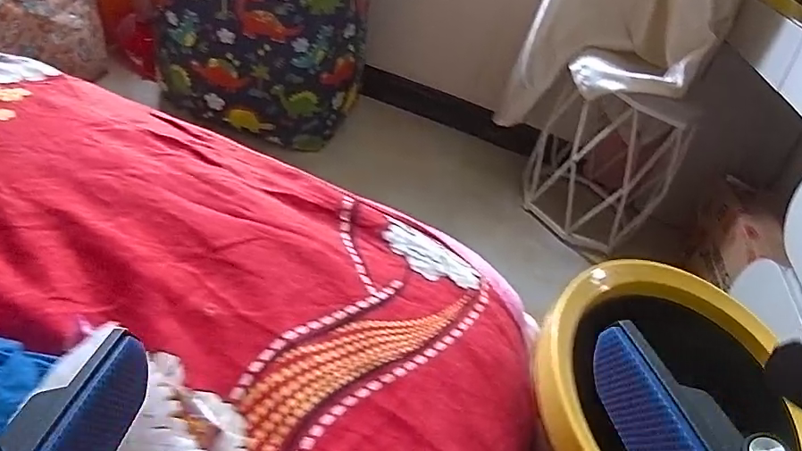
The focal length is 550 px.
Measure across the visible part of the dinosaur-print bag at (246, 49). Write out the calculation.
Actual size ≈ 50.7 cm
Opposite edges: (156, 56), (365, 40)
Size in pixels = √((365 − 156)² + (56 − 40)²) = 210 px
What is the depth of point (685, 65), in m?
1.033
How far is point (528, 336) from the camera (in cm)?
38.6
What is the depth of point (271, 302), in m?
0.294
